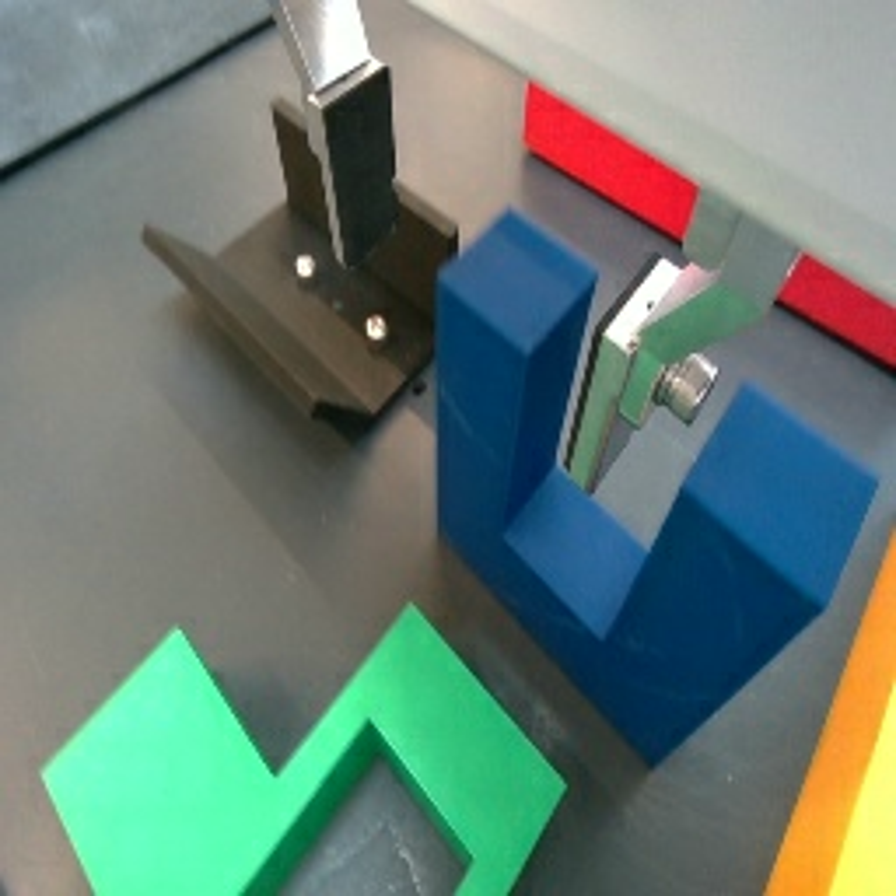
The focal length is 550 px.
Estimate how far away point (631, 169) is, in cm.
29.4
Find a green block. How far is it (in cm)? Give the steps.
Location: (166, 792)
Endpoints: (61, 750), (537, 750)
Span in the image = 537 - 61 = 476 px
True span ≈ 13.6 cm
Depth = focal length × true span / span in the image = 550 × 13.6 / 476 = 15.7 cm
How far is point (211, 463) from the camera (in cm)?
23.5
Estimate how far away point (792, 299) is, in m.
0.269
